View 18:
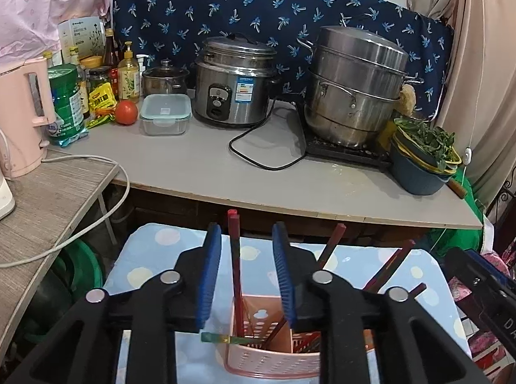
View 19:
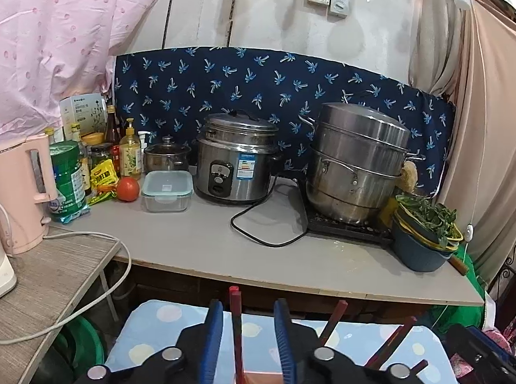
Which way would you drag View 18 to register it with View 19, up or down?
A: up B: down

B

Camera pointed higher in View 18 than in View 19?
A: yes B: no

B

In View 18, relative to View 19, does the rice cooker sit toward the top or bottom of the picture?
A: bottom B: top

B

